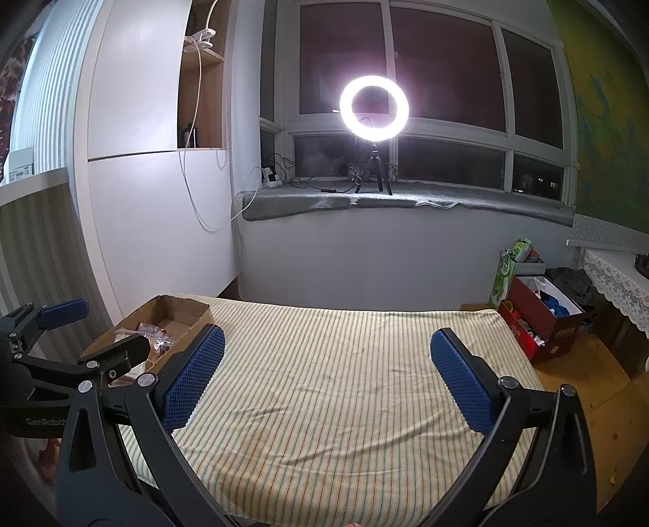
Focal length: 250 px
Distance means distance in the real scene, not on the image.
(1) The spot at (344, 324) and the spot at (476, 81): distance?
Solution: 181.5 centimetres
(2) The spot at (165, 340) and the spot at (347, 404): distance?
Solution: 32.3 centimetres
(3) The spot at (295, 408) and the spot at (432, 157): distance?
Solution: 159.8 centimetres
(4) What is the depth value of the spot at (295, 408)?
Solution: 29.9 centimetres
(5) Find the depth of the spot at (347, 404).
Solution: 30.6 centimetres
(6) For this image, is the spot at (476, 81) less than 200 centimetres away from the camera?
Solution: yep
